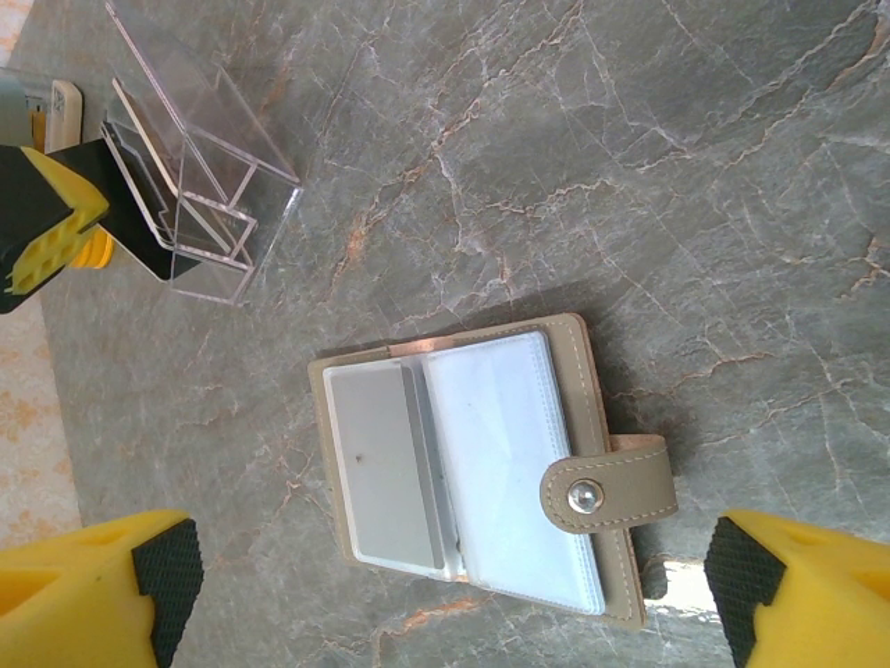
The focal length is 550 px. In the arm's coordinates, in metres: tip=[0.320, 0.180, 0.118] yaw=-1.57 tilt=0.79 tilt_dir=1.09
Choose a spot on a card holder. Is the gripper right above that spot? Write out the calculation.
Card holder: at (626, 469)
Going straight down, the gripper lands at: (670, 413)
Gap right in the picture ≈ -0.003 m
Gap up in the picture ≈ -0.012 m
Picture right, in the arm's axes = (cos(yaw), sin(yaw)) = (cos(-1.57), sin(-1.57)) = (0.001, -1.000)
Picture up, in the arm's axes = (-sin(yaw), cos(yaw)) = (1.000, 0.001)
Move = gap right × picture right + gap up × picture up = -0.003 × (0.001, -1.000) + (-0.012) × (1.000, 0.001) = (-0.012, 0.003) m
Goal = tip + move = (0.320, 0.180) + (-0.012, 0.003) = (0.308, 0.183) m
Distance to move = √((-0.012)² + 0.003²) = 0.012 m
Lined up (within 0.02 m)? 0.012 < 0.02, so yes
